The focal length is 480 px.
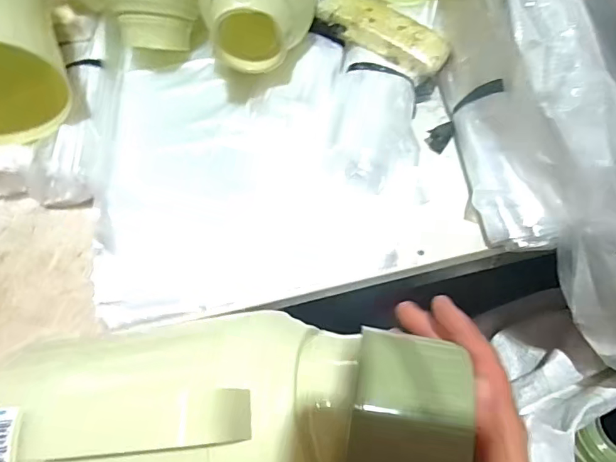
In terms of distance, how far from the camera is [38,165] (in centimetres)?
52.9

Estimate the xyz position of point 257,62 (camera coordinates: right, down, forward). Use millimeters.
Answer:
(-54, -184, 527)

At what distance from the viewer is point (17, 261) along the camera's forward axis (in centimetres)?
54.2

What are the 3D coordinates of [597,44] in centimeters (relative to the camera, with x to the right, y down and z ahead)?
(26.9, -17.3, 43.6)

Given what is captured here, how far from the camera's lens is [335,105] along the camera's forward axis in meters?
0.533

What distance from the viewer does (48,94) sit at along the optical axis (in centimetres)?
58.0

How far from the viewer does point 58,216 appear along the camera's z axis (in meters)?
0.566

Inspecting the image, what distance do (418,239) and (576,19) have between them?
252 mm

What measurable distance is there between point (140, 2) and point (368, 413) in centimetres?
56.2

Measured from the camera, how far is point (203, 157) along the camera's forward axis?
55.2cm

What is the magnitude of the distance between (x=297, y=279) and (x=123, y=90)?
0.336 m

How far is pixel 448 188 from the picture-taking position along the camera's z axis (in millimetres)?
551

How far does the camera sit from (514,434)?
0.269 m

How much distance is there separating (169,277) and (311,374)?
29.9 centimetres

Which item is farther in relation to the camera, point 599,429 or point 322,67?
point 599,429

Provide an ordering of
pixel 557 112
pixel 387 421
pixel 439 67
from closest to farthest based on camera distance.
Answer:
pixel 387 421, pixel 557 112, pixel 439 67

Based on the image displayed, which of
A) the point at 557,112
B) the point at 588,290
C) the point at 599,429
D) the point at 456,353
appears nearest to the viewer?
the point at 456,353

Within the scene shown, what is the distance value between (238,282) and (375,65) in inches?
12.49

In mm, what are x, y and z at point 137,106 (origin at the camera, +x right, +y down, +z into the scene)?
(-211, -155, 608)

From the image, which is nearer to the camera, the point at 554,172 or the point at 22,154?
the point at 554,172

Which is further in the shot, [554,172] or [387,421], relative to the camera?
[554,172]

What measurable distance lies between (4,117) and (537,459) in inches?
30.20

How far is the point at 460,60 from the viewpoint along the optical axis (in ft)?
1.910
